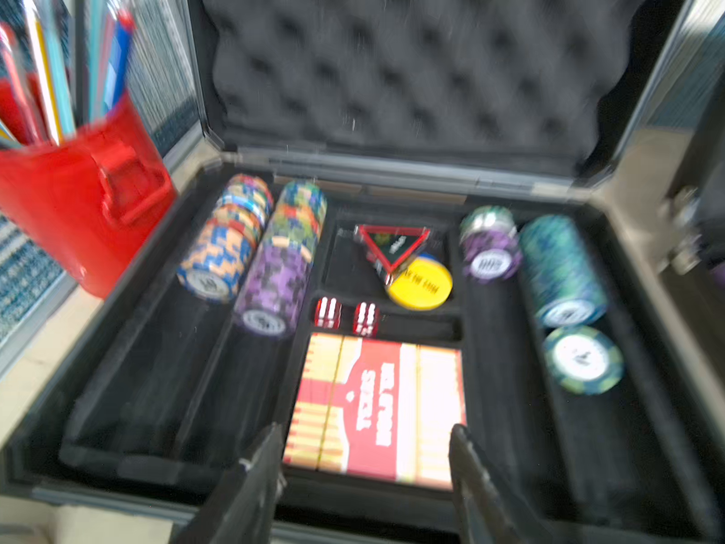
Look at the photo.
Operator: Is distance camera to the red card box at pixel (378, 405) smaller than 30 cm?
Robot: Yep.
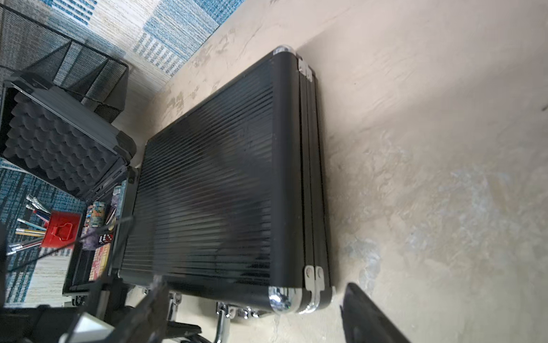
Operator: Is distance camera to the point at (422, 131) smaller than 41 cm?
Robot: Yep.
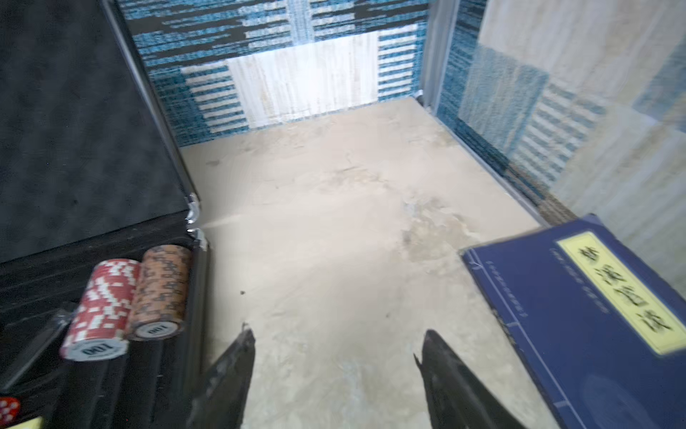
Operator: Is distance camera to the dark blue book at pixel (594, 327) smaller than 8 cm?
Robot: Nope.
